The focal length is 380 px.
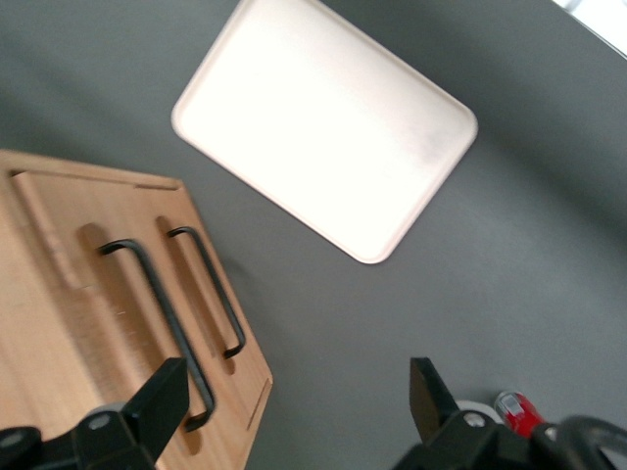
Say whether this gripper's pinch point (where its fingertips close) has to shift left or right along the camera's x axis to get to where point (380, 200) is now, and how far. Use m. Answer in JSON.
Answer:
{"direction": "right", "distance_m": 0.102}

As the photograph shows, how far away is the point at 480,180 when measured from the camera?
550mm

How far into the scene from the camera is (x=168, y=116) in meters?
0.56

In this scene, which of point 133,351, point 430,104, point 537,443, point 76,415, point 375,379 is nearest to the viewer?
point 537,443

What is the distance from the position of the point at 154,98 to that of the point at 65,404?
1.468ft

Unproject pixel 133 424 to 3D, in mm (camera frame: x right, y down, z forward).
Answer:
(-52, 54, 106)

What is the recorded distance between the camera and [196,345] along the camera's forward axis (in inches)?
15.40

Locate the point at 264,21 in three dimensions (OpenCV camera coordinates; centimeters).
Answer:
(-7.8, -30.9, 54.1)

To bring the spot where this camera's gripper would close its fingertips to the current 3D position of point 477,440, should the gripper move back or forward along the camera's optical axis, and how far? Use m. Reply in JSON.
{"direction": "back", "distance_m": 0.067}

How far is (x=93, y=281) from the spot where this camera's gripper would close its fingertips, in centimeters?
20.5

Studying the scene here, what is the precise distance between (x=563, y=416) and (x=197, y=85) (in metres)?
0.75

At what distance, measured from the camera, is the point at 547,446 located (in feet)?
0.28

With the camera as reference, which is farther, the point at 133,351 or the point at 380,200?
the point at 380,200

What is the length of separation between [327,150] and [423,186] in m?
0.15

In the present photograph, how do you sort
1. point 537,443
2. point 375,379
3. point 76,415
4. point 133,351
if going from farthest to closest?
point 375,379
point 133,351
point 76,415
point 537,443

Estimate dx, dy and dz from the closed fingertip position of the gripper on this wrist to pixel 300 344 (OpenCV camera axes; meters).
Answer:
(-0.019, 0.117, 0.434)

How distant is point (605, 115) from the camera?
0.53m

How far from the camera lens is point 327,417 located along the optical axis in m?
0.60

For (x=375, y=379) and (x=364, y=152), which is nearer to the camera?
(x=364, y=152)

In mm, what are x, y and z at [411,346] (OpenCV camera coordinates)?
(144, 171, 581)

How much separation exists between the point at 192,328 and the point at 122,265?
0.361ft

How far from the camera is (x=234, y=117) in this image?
0.56 metres

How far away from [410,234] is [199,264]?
0.30m

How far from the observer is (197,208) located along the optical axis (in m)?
0.57

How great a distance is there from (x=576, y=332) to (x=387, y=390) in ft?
0.98

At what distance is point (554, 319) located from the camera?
567 millimetres

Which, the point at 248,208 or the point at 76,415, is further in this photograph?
the point at 248,208
